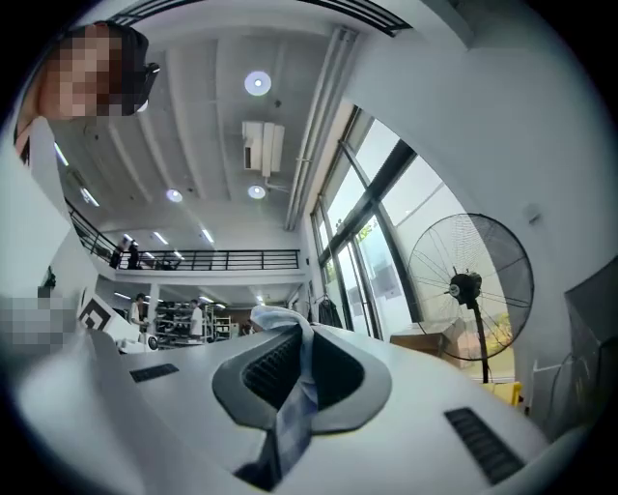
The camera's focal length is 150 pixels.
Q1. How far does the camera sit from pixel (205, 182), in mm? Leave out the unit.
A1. 4150

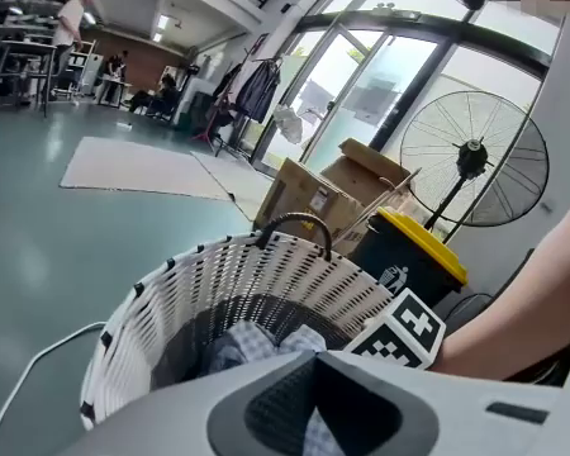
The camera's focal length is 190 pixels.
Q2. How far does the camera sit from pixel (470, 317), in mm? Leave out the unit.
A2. 622

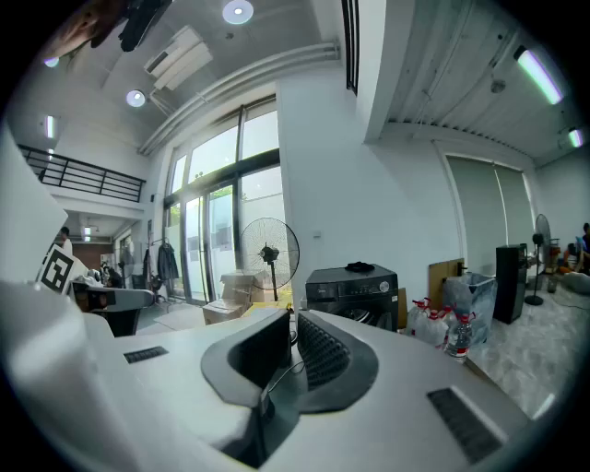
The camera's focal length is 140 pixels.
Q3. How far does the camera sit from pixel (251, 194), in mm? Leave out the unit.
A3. 2315

